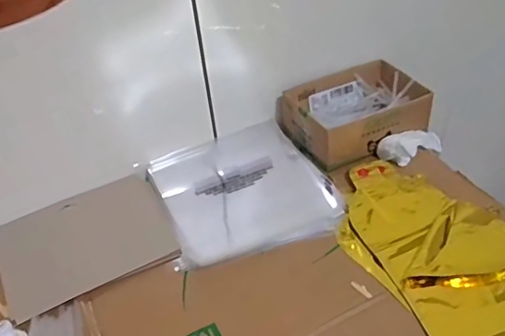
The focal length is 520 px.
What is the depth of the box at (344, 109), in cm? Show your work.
Edge pixels: (289, 138), (429, 89)
Physical span ~ 22.4 cm
Apparent span = sqrt((429 - 289)**2 + (138 - 89)**2) = 148 px
Distance from the camera = focal length * physical span / apparent span = 520 * 22.4 / 148 = 78.7 cm
